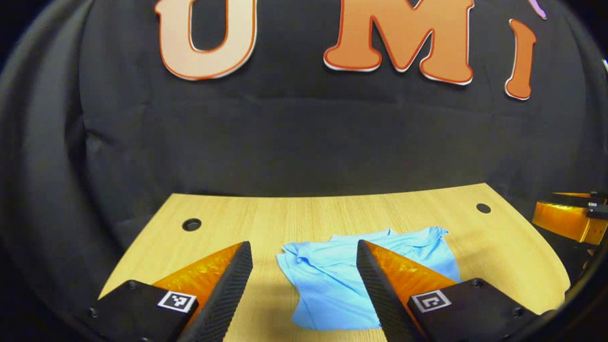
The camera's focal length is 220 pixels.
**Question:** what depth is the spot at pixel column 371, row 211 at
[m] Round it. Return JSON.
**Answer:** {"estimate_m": 0.52}

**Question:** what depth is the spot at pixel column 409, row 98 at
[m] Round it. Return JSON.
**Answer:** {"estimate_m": 0.41}

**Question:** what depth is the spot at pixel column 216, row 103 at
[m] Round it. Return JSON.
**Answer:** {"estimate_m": 0.42}

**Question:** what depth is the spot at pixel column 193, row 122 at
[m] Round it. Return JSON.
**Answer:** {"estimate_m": 0.45}

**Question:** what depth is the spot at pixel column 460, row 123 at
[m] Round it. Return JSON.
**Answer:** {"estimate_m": 0.41}

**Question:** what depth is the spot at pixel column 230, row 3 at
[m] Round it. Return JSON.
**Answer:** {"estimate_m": 0.29}

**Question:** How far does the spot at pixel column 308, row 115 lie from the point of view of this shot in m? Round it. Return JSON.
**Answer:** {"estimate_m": 0.43}

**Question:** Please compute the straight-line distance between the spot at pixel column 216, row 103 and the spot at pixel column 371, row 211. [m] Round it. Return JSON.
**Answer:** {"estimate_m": 0.47}

